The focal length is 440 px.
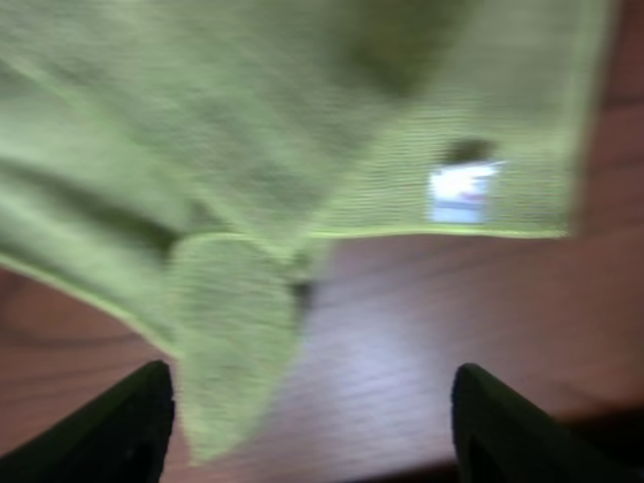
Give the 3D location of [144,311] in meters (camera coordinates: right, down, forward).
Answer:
(-0.096, 0.038, 0.232)

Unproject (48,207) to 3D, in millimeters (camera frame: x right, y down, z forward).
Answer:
(-144, -18, 224)

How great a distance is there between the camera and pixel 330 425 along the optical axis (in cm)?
24.3

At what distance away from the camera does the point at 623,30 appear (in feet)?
0.598

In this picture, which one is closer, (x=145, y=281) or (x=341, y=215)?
(x=341, y=215)

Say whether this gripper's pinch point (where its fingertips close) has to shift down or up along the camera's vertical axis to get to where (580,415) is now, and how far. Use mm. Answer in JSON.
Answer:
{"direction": "down", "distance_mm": 55}

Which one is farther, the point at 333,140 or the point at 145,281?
the point at 145,281

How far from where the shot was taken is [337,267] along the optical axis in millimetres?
218

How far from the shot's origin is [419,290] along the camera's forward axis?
0.218 m

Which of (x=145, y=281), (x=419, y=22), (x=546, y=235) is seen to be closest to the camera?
(x=419, y=22)

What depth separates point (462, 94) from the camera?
0.192 meters

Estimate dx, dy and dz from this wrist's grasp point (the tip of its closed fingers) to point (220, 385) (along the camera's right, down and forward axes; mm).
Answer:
(-52, 44, 141)

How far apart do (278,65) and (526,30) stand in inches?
4.22

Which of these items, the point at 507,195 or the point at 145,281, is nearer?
the point at 507,195

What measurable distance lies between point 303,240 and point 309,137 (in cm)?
4.9

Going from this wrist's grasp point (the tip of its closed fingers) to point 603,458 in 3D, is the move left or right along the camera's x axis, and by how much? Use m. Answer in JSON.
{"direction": "right", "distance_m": 0.041}

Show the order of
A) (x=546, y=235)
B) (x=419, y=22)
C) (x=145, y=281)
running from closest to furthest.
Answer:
(x=419, y=22) < (x=546, y=235) < (x=145, y=281)

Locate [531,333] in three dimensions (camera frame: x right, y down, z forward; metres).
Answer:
(0.104, 0.046, 0.219)

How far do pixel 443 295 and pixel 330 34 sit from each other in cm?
13.3

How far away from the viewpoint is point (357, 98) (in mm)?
190

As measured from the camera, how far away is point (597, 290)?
21.0 centimetres

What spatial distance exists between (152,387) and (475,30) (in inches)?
7.30

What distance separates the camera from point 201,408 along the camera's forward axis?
0.244 metres

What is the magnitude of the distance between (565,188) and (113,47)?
22.1 centimetres

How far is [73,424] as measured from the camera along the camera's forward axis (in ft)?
0.214

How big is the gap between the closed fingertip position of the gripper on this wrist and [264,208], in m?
0.125

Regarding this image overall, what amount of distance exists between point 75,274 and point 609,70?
0.904 ft
